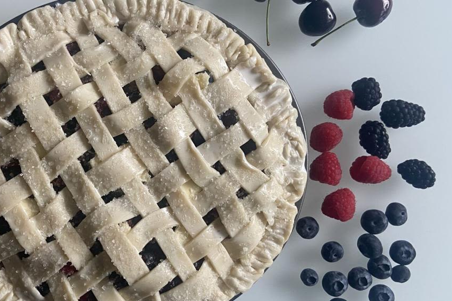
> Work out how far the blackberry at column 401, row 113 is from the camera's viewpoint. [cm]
It's roughly 41.4 cm from the lens.
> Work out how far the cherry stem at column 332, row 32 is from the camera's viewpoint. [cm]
It's roughly 41.9 cm from the lens.
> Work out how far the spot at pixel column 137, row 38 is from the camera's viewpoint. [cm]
It's roughly 37.4 cm from the lens.
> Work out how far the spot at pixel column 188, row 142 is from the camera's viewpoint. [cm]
It's roughly 36.3 cm from the lens.
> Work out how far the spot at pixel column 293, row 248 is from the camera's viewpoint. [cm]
It's roughly 43.7 cm from the lens.
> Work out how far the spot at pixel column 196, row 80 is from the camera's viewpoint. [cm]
It's roughly 36.6 cm from the lens.
